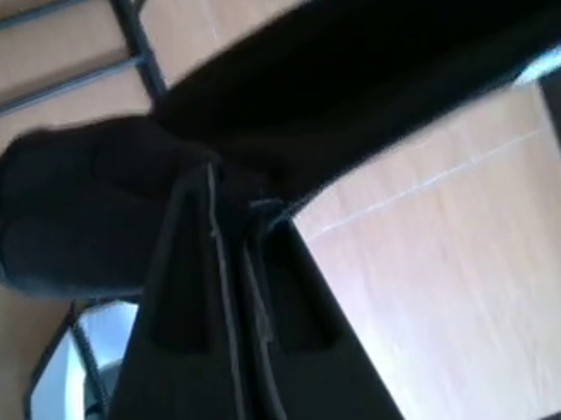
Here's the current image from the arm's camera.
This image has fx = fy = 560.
(1) Which is nearer to us in this shot, the point at (412, 280) or the point at (7, 4)?
Solution: The point at (7, 4).
(2) How much distance separates the camera from the point at (457, 314)? Use feet.
Solution: Approximately 5.1ft.
(3) Is the point at (537, 114) nearer than 10ft to the camera or not?
Solution: Yes.
(4) What is the depth value of the point at (546, 151)? Use feet.
Solution: Approximately 5.5ft.
(5) In three-dimensional space, how far apart are the point at (546, 151) and the point at (537, 114)? Use feet.
Solution: Approximately 0.3ft.
(6) Distance of the point at (452, 311) from the lens? Use feet.
Solution: Approximately 5.0ft.
(7) Looking at this photo, what's the depth of the point at (404, 247)? Use feet.
Solution: Approximately 4.9ft.
(8) Please determine how far apart the point at (7, 4) and the point at (452, 311) are. Use feet.
Solution: Approximately 4.2ft.
